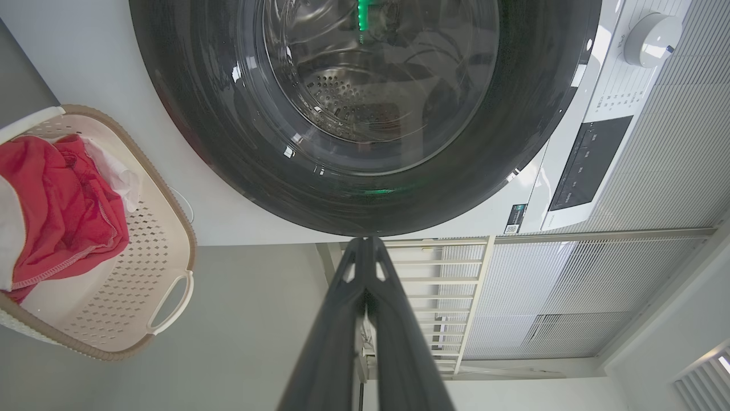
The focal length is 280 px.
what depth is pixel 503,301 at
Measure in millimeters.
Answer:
1968 millimeters.
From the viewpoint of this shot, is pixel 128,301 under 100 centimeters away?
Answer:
Yes.
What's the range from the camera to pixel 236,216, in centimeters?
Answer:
46.6 centimeters.
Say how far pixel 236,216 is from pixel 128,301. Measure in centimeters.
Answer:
22.6 centimeters.
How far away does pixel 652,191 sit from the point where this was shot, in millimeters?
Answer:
1423 millimeters.
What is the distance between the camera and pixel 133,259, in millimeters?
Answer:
466 millimeters.
